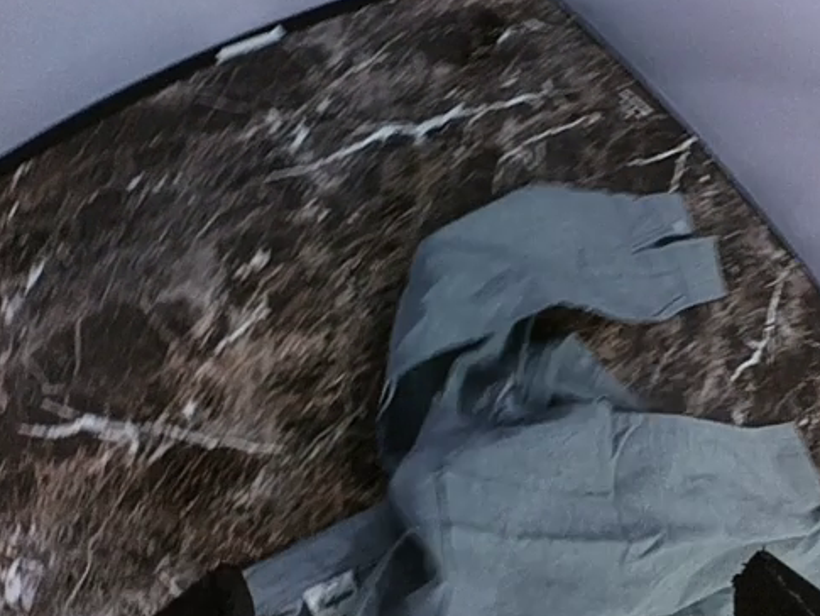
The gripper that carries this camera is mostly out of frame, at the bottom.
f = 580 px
<question>how far do I still have to push forward to be even with the grey cloth seen at x=555, y=547
[A] 15 centimeters [B] 22 centimeters</question>
<answer>A</answer>
<question>Is the grey cloth seen at x=555, y=547 to the gripper's left or to its right?
[A] right [B] left</question>
<answer>A</answer>
